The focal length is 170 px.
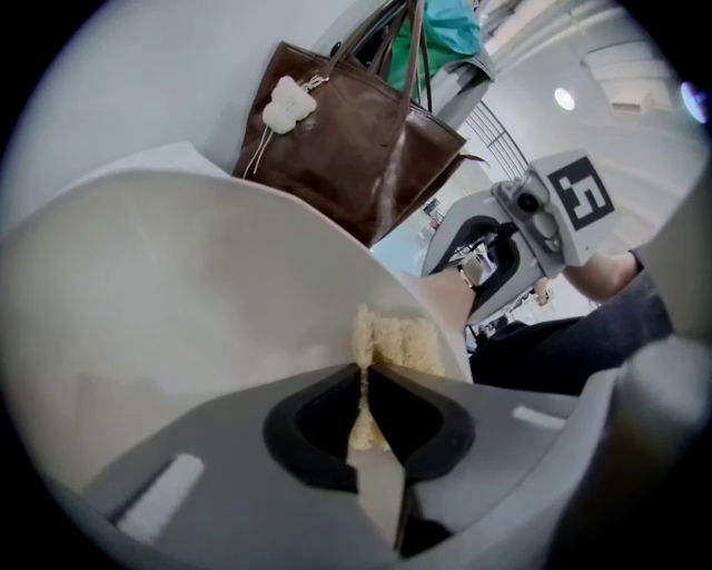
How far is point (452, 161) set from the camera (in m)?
0.236

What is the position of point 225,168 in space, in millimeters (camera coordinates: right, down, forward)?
(-248, -217, 228)

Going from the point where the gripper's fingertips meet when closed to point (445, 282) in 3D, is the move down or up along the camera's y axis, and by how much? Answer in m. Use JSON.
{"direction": "up", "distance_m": 0.055}

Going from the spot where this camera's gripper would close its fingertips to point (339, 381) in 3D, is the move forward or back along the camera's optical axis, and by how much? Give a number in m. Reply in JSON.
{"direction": "back", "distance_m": 0.030}

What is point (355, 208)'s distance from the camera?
279 mm

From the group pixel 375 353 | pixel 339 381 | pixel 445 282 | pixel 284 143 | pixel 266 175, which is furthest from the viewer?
pixel 266 175

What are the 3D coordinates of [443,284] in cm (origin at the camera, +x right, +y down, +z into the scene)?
(7.3, 0.0, 13.3)

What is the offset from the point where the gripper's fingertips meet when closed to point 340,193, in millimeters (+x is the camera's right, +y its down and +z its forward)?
(-36, -208, 153)

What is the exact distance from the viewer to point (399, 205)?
0.921 feet

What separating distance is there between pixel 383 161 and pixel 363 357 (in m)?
0.272

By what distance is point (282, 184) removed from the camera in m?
0.252

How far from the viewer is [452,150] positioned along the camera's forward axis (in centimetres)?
21.1

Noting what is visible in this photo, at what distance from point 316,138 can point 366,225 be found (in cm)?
16.9

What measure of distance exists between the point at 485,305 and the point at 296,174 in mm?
320

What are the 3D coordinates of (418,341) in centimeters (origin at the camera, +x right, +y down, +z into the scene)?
(4.5, 4.2, 11.5)

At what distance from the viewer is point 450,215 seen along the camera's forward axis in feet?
0.466

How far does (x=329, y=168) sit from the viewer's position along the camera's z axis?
0.238 m

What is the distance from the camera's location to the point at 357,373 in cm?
9.7

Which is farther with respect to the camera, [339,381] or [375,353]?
[375,353]

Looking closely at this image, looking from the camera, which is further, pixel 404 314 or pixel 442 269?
pixel 442 269

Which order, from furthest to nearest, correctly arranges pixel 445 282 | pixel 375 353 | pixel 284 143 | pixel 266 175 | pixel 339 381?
1. pixel 266 175
2. pixel 284 143
3. pixel 445 282
4. pixel 375 353
5. pixel 339 381

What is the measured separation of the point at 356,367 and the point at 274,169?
1.029ft

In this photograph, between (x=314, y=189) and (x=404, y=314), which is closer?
(x=404, y=314)

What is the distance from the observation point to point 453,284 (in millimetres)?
137

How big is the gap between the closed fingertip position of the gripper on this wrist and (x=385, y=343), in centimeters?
1.7

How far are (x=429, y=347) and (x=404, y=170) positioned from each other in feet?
0.870

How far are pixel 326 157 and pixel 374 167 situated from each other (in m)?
0.078
